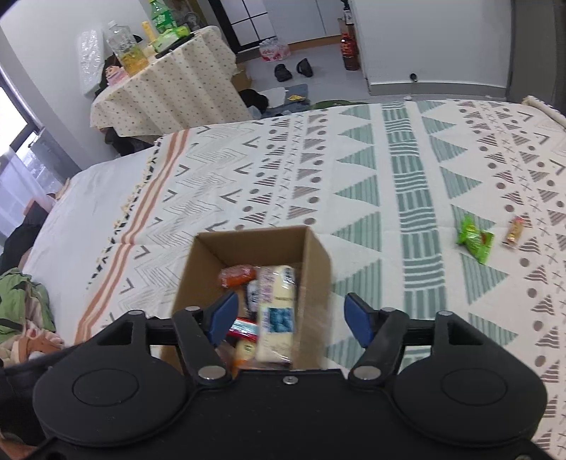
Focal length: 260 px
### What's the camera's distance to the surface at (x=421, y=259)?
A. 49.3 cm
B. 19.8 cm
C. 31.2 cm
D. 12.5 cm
C

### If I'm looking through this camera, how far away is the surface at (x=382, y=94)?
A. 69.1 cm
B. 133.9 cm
B

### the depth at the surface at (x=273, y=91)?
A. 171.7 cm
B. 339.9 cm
A

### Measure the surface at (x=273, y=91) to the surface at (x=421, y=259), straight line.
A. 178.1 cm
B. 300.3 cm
A

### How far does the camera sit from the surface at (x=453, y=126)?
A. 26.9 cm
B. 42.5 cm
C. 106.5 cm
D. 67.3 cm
B

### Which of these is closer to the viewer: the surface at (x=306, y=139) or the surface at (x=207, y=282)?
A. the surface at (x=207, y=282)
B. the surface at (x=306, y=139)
A

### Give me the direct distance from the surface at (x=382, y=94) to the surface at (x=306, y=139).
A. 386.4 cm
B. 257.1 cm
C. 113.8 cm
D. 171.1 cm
C

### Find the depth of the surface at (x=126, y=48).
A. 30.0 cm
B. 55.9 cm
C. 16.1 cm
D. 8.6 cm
B

